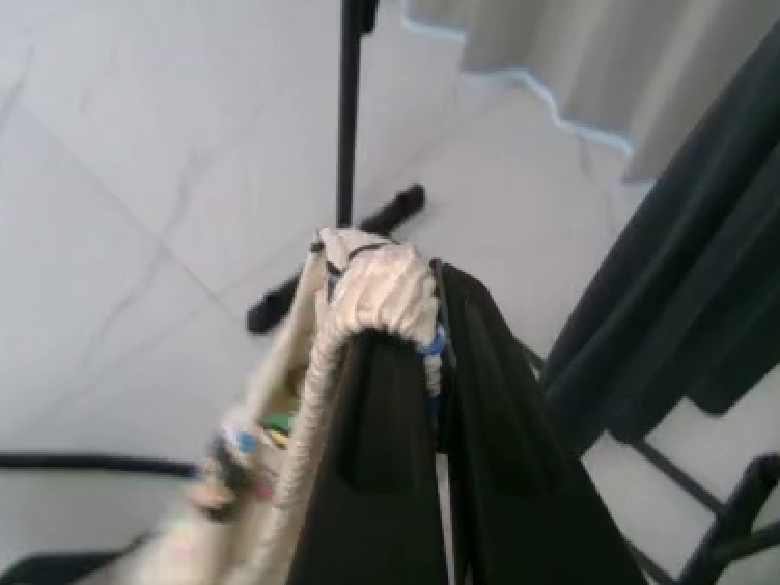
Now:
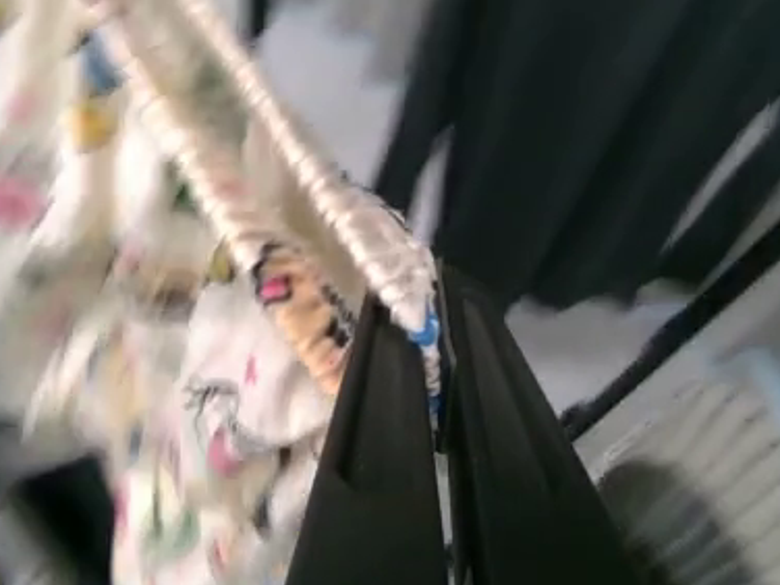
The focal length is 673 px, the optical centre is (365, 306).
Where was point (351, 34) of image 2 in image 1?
[443, 21]
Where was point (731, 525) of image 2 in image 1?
out of view
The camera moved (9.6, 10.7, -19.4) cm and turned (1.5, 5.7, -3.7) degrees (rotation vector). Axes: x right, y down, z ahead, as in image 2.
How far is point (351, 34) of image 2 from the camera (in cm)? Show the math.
Match in image 1: (443, 21)
Lens distortion: small
Without the rotation = (443, 21) rotated by (-1.5, -5.7, 3.7) degrees = (393, 47)
Shift in x = 393 - 351 = 42 px
Pixels from centre = 393 - 365 = 28 px
Depth = (focal length × move right - pixels from centre × move ahead) / shift = (673 × 9.6 - 28 × (-19.4)) / 42 = (6460.8 - (-543.2)) / 42 = 7004 / 42 = 166.8 cm
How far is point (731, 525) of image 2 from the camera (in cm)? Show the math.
Match in image 1: out of view, so can't triangulate
Estimated depth ≈ 81.9 cm
